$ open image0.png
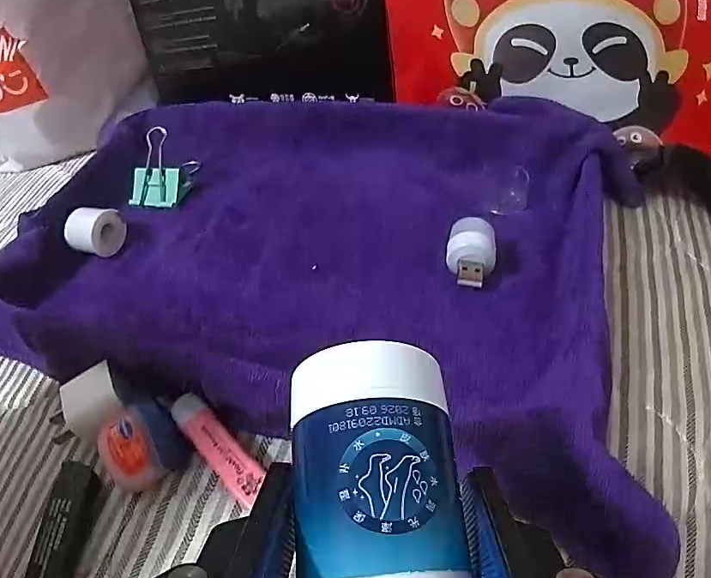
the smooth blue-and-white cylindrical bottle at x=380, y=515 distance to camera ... 8.9 centimetres
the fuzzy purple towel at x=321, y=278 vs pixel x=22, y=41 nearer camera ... The fuzzy purple towel at x=321, y=278
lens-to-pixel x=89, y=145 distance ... 42.7 centimetres
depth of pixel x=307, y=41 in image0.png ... 34.9 centimetres
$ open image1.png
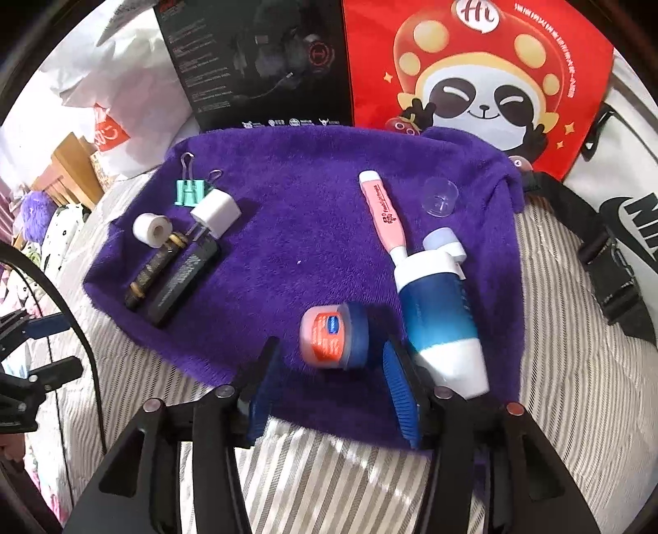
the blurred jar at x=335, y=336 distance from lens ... 12.1 centimetres
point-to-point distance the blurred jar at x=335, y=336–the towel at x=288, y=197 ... 12.9 centimetres
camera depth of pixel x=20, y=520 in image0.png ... 19.4 centimetres
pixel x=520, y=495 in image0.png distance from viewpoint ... 16.3 centimetres
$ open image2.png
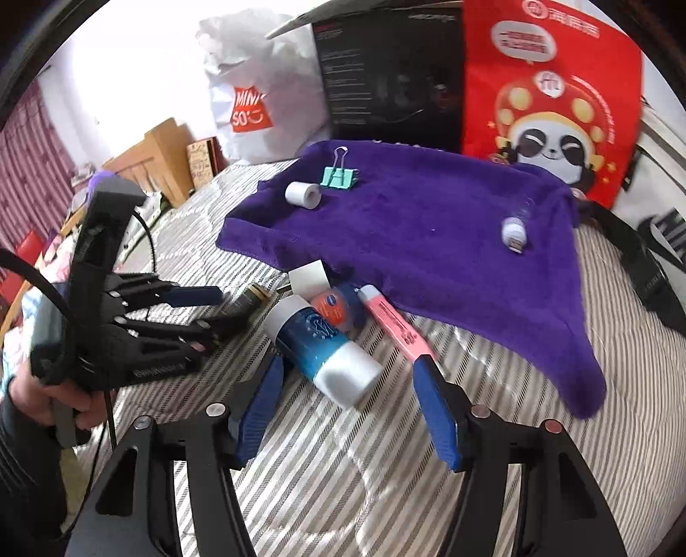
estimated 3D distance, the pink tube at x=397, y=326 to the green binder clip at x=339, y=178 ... 21.0 centimetres
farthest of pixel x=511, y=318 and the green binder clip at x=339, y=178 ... The green binder clip at x=339, y=178
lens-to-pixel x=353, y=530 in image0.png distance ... 8.8 centimetres
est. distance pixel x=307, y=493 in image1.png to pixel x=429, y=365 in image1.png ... 10.1 centimetres
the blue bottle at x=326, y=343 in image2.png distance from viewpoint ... 14.7 centimetres
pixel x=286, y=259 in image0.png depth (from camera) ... 27.9 centimetres
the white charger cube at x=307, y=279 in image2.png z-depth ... 19.8 centimetres
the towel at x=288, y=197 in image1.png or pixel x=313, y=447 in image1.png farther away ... The towel at x=288, y=197 in image1.png
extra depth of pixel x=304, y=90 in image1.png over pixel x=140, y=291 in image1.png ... 3.7 centimetres
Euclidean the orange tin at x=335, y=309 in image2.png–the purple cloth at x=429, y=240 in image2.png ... 11.3 centimetres
